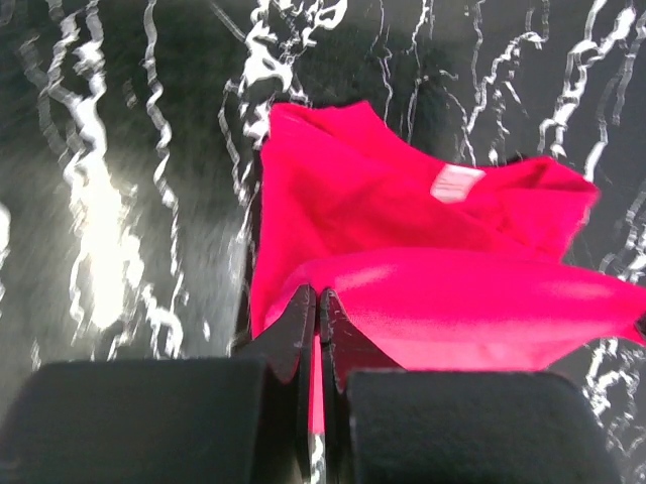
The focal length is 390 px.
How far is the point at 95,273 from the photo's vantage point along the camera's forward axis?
0.240 metres

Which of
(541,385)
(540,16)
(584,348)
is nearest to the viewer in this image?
(541,385)

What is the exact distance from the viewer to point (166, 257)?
0.812 ft

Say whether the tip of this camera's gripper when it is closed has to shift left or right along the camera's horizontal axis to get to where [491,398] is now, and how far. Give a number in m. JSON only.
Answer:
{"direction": "right", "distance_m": 0.016}

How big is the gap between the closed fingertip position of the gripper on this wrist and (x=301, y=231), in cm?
8.1

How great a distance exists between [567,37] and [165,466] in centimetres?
34.2

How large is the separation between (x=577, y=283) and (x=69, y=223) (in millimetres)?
282

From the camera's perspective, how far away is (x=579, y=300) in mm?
199

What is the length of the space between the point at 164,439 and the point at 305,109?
22.8 cm

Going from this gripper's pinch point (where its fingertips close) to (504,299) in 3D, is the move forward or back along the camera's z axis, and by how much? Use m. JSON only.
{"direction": "forward", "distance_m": 0.039}

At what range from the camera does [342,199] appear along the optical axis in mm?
237

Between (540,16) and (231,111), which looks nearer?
(231,111)

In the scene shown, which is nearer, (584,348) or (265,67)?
(265,67)

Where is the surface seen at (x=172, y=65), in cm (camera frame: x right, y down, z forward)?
(-8.5, -10.0, 21.6)

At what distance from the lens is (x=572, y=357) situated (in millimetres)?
366

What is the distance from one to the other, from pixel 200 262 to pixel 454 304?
0.159m

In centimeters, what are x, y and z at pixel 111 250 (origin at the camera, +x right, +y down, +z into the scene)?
(-13.0, 0.3, 23.8)

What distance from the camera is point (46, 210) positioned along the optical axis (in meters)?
0.222

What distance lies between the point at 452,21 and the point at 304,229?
6.45 inches

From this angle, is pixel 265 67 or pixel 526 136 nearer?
pixel 265 67

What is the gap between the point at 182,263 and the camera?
0.824 feet

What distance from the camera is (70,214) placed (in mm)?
226

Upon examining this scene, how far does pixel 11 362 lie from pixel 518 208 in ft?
1.152

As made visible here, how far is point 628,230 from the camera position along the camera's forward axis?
1.111 ft

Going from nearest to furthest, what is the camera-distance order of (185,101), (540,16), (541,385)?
(541,385) < (185,101) < (540,16)

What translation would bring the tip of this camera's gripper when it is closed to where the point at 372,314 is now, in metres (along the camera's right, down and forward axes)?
(0.023, 0.010, 0.020)

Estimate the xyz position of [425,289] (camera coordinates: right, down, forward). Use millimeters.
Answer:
(46, 20, 178)
